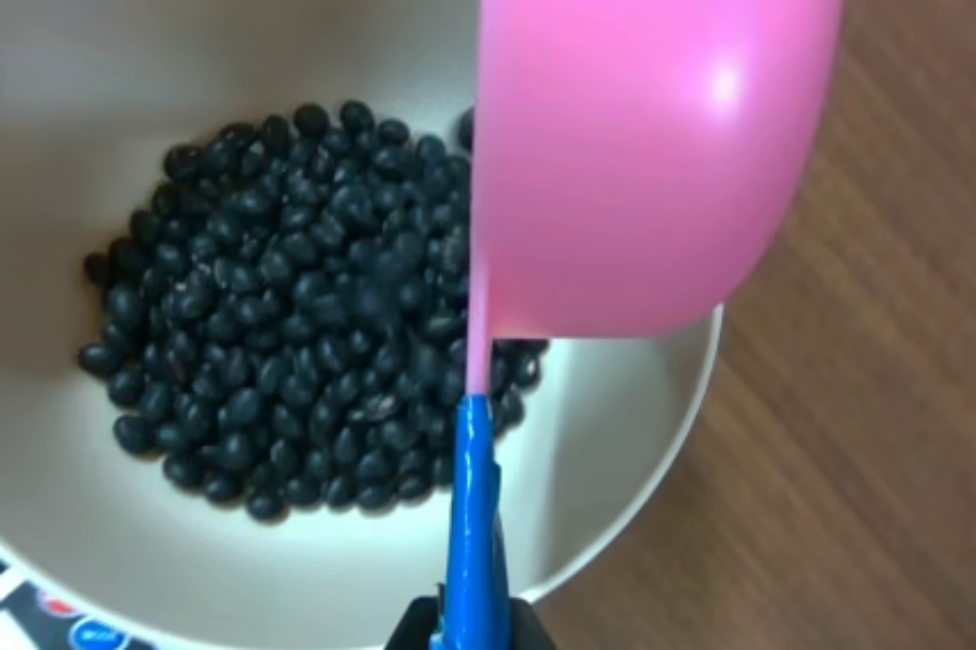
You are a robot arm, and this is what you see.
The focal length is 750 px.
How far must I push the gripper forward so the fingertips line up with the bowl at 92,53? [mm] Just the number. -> 110
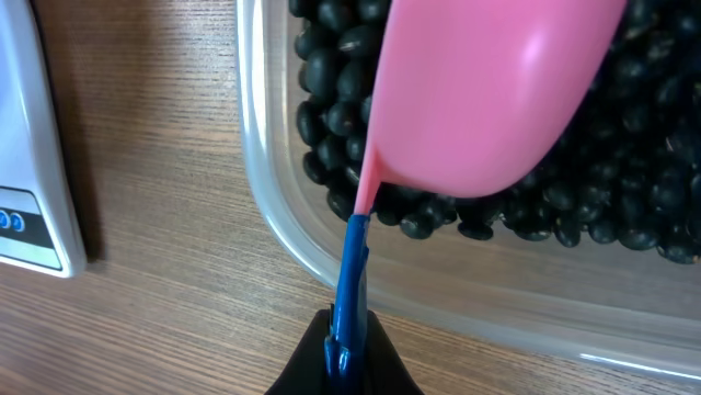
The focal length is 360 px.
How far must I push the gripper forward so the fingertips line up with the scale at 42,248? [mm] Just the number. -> 114
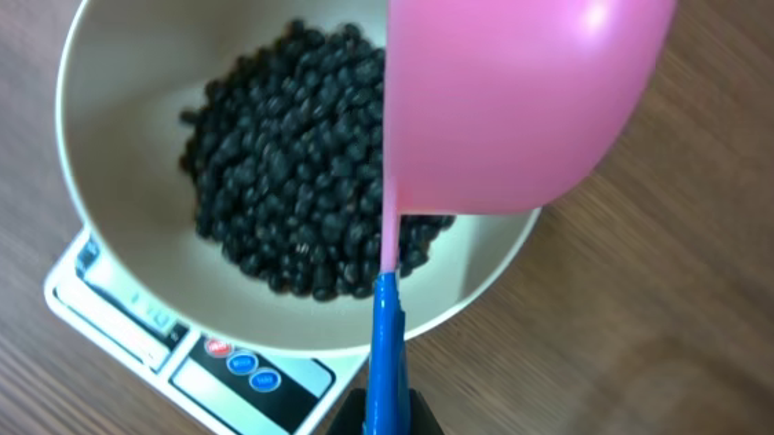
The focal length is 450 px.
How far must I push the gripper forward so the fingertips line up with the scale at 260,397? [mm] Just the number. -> 99
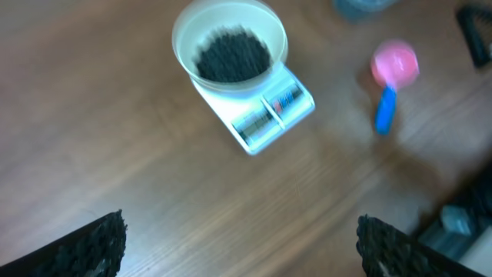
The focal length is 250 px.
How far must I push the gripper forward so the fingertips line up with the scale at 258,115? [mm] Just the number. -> 326
